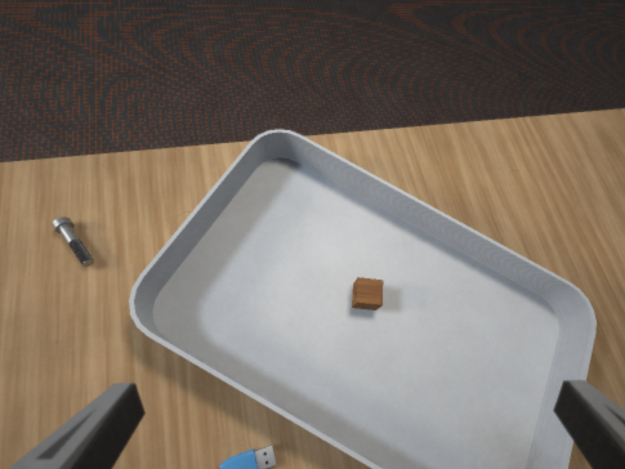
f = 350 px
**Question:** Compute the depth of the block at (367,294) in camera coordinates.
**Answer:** It's 10.2 in away.

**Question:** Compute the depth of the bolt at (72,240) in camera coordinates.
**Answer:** It's 10.7 in away.

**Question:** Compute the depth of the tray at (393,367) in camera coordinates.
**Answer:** It's 10.1 in away.

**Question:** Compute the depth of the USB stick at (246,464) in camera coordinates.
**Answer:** It's 8.8 in away.

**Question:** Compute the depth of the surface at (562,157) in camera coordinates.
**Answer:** It's 14.1 in away.

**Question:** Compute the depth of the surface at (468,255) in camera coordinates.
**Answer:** It's 11.7 in away.

